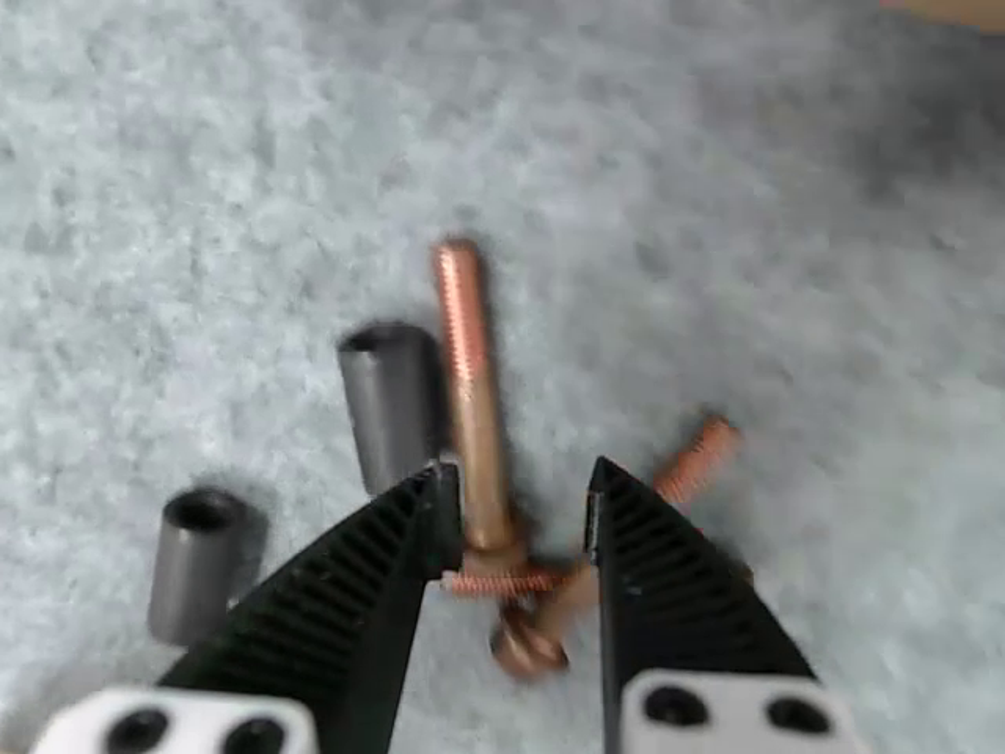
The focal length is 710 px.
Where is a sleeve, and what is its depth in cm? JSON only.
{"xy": [390, 404], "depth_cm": 15.4}
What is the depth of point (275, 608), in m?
0.091
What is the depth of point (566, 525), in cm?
17.1
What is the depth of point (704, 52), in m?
0.129
